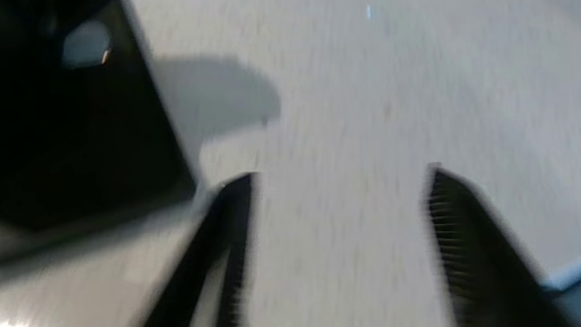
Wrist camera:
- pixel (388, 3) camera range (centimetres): 37.7
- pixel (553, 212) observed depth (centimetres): 29.6
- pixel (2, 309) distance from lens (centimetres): 23.3
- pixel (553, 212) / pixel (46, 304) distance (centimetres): 26.8
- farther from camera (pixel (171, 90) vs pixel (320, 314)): pixel (171, 90)
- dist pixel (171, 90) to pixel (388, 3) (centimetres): 16.5
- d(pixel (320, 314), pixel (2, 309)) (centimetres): 14.4
